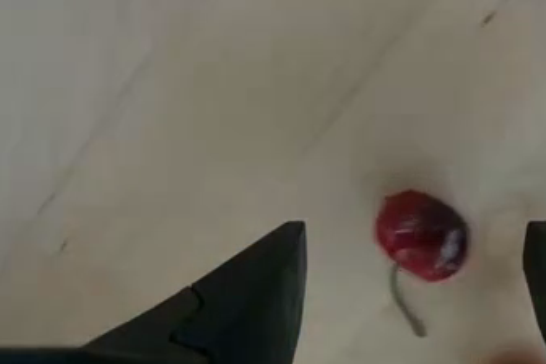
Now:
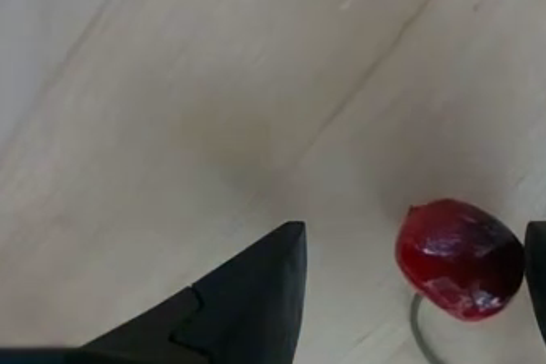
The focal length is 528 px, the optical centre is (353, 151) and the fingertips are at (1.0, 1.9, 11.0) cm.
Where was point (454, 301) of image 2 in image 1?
[418, 266]
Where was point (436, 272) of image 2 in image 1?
[404, 245]
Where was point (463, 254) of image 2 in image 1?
[425, 231]
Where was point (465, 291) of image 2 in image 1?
[427, 259]
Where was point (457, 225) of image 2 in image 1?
[419, 209]
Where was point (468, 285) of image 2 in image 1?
[429, 254]
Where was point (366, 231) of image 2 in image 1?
[352, 215]
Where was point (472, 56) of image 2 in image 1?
[430, 78]
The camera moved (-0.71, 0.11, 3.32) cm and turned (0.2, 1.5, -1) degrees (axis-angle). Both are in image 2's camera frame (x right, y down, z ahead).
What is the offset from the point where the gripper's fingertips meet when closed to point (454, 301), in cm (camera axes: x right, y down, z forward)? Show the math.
Same point in image 1: (418, 266)
Lens distortion: small
With the camera's turn undone = (418, 266) rotated by (-0.2, -1.5, 1) degrees = (402, 269)
Parallax in x = 402 - 454 = -52 px
Pixels from centre = 402 - 353 = 49 px
Depth = (focal length * move right - pixels from centre * move ahead) / parallax = (528 * (-0.71) - 49 * 3.32) / (-52) = (-374.88 - 162.68) / (-52) = -537.56 / (-52) = 10.3 cm
Right of the camera = (x - centre x) * depth / focal length = (454 - 353) * 10.3 / 528 = 2.0 cm
Down from the camera = (y - centre y) * depth / focal length = (301 - 151) * 10.3 / 528 = 2.9 cm
Offset = (right, down, depth) - fingertips = (2.0, 2.9, 10.3) - (1.0, 1.9, 11.0) = (1.0, 1.0, -0.7) cm
If I closed now, would that point be between the fingertips? yes
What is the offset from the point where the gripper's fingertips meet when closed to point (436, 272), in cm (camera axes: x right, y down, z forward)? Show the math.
Same point in image 1: (404, 245)
Lens distortion: small
With the camera's turn undone = (404, 245) rotated by (-0.2, -1.5, 1) degrees = (388, 247)
Parallax in x = 388 - 436 = -48 px
Pixels from centre = 388 - 353 = 35 px
Depth = (focal length * move right - pixels from centre * move ahead) / parallax = (528 * (-0.71) - 35 * 3.32) / (-48) = (-374.88 - 116.2) / (-48) = -491.08 / (-48) = 10.2 cm
Right of the camera = (x - centre x) * depth / focal length = (436 - 353) * 10.2 / 528 = 1.6 cm
Down from the camera = (y - centre y) * depth / focal length = (272 - 151) * 10.2 / 528 = 2.3 cm
Offset = (right, down, depth) - fingertips = (1.6, 2.3, 10.2) - (1.0, 1.9, 11.0) = (0.6, 0.4, -0.8) cm
If I closed now, would that point be between the fingertips? yes
